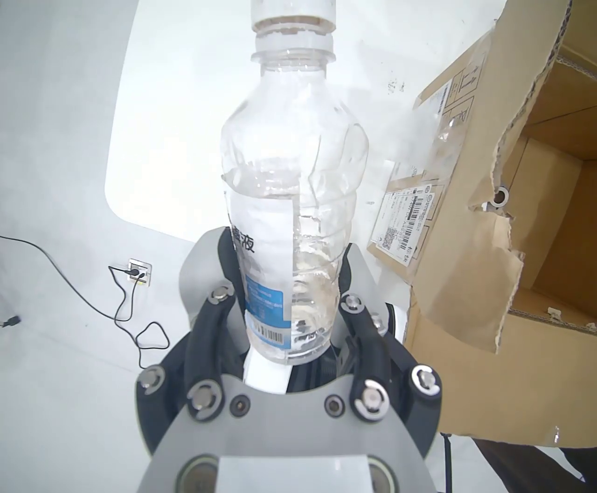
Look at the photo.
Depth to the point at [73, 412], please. About 1274 mm.
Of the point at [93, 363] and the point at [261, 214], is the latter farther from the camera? No.
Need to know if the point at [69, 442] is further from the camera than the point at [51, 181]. Yes.
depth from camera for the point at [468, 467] About 1176 mm.
